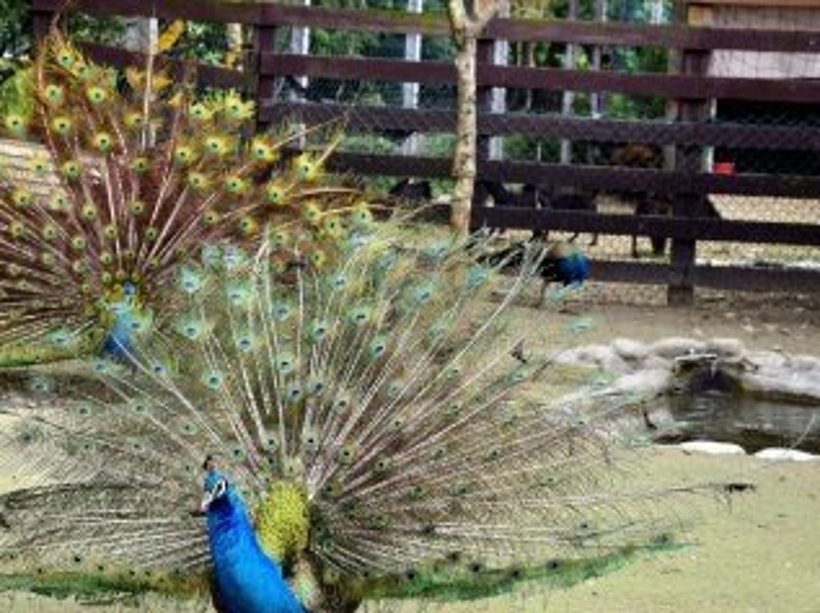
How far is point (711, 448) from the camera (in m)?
10.312
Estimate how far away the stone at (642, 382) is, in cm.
1219.9
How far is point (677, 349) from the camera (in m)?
12.977
